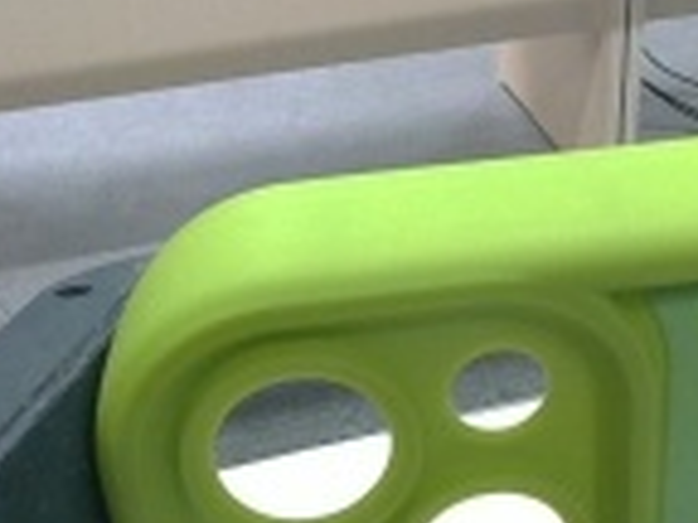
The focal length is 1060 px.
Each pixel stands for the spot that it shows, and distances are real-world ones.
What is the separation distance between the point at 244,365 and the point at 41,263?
183.3 cm

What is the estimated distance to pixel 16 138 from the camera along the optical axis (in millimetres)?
2242

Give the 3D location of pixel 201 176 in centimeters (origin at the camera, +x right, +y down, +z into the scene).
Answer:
(-27.1, -16.2, 205.3)

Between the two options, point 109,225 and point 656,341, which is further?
point 109,225

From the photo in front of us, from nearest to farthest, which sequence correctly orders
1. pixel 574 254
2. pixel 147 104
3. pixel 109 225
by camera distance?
pixel 574 254, pixel 109 225, pixel 147 104

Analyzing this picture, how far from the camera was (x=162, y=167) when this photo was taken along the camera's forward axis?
209.1 centimetres

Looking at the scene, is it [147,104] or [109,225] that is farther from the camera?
[147,104]

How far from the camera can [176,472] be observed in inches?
3.23

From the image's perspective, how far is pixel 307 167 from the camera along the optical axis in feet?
6.69

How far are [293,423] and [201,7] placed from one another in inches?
23.53

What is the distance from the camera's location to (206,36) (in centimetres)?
154.3

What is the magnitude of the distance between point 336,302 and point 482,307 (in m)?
0.01

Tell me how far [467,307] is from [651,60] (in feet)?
7.29

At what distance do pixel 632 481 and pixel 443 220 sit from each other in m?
0.03

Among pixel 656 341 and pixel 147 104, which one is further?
pixel 147 104

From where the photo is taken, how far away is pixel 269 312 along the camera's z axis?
7.5 cm

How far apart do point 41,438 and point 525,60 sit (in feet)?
6.75

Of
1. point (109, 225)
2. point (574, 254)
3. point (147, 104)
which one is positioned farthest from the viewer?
point (147, 104)

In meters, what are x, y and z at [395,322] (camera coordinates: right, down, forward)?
(0.004, 0.004, 0.078)

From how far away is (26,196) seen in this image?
2050mm

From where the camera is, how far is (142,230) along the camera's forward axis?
1.90 m

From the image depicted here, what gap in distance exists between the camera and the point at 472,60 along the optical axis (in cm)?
238.6

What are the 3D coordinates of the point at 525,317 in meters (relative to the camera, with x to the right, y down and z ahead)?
(0.013, 0.004, 0.077)
